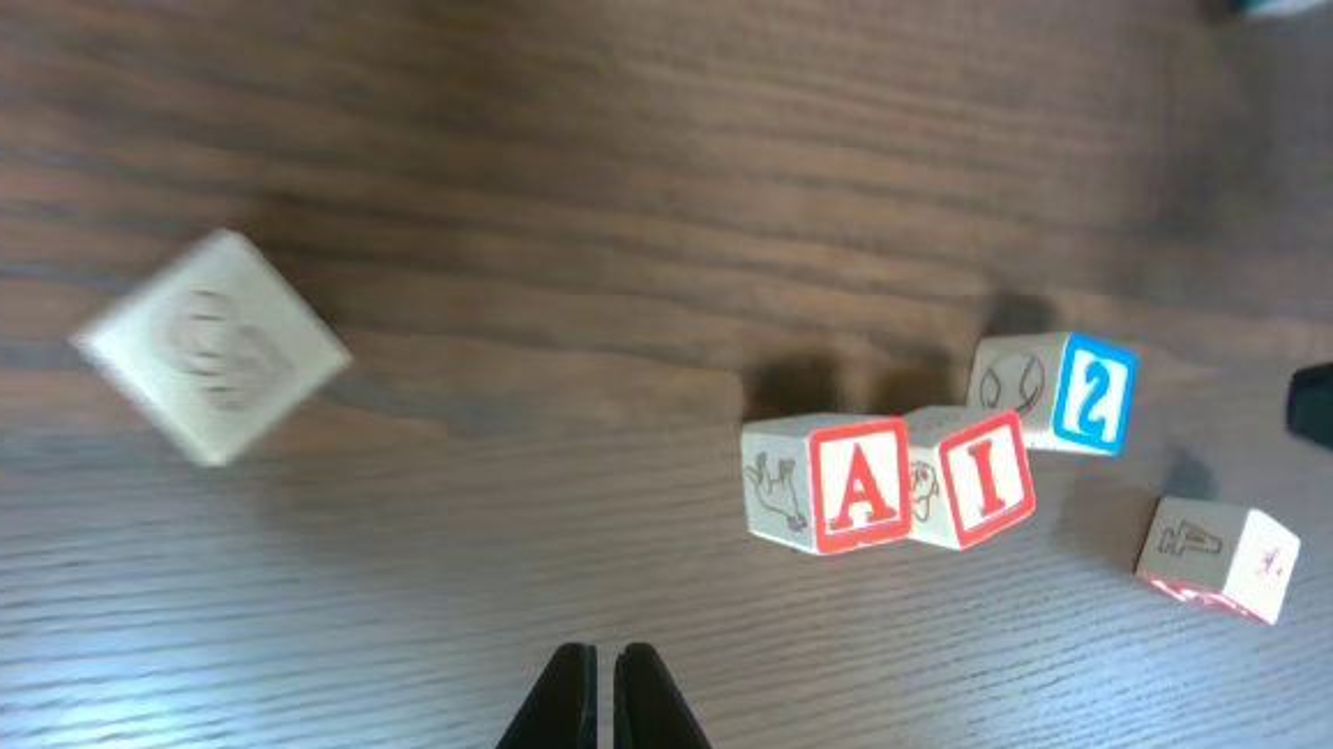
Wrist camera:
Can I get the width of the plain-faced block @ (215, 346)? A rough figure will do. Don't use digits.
three centimetres
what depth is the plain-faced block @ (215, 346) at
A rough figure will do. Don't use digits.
thirteen centimetres
